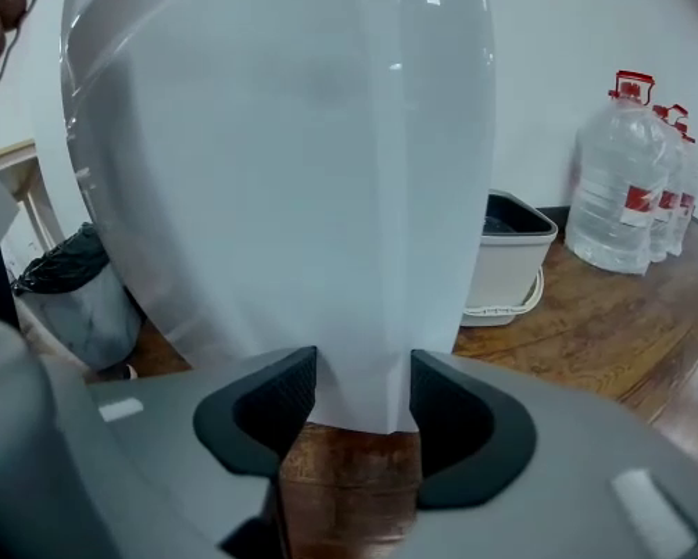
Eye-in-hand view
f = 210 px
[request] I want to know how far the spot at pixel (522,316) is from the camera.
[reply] 335 millimeters.
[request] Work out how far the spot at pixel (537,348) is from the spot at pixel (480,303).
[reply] 152 millimeters.
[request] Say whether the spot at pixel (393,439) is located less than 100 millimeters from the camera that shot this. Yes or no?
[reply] No.
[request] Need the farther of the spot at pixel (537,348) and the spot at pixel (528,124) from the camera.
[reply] The spot at pixel (528,124).
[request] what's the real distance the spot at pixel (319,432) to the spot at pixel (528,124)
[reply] 804 millimeters.
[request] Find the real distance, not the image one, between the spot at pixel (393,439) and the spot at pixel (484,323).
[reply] 236 millimeters.
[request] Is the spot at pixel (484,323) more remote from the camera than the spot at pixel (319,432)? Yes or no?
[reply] Yes.
